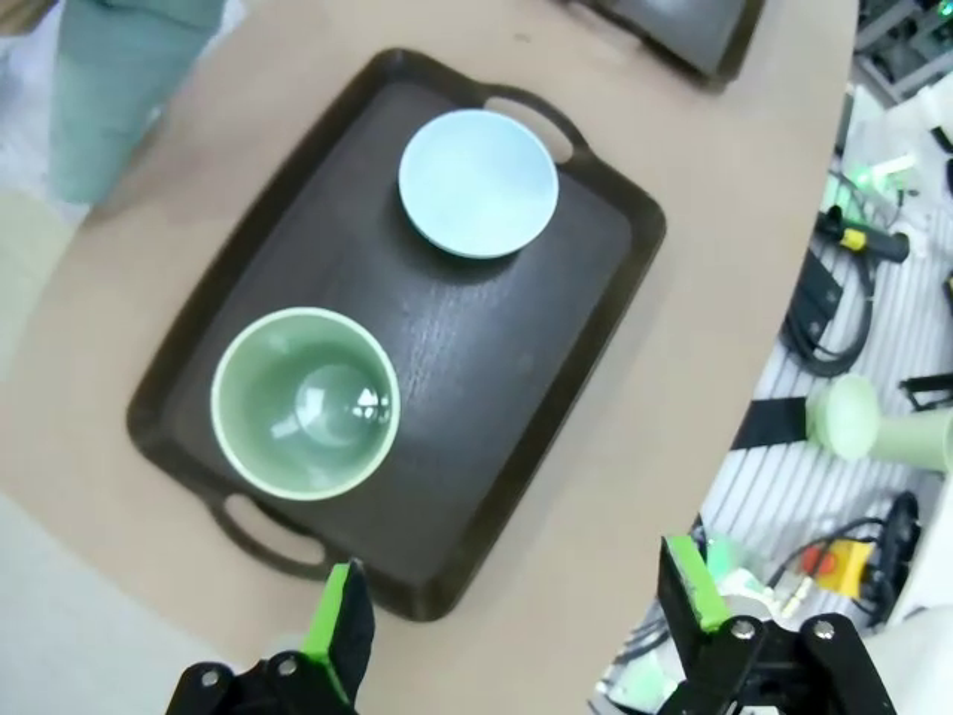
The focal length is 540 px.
Ignore everything else; how wide is the light blue bowl? About 11 cm.
